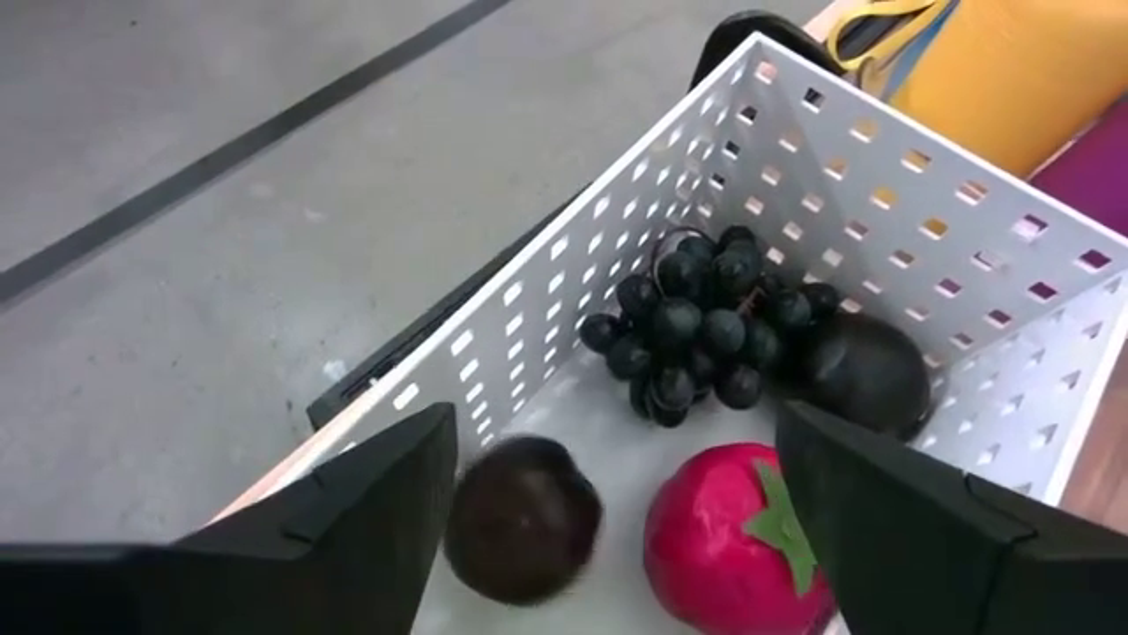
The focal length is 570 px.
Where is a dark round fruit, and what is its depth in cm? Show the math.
Position in the image: (526, 508)
Edges: (501, 602), (546, 440)
Span in the image = sqrt((546 - 501)^2 + (602 - 440)^2) = 168 px
True span: about 5.5 cm
Depth = focal length * true span / span in the image = 570 * 5.5 / 168 = 18.7 cm
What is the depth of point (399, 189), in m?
1.348
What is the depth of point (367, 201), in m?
1.327
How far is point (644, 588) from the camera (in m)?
0.225
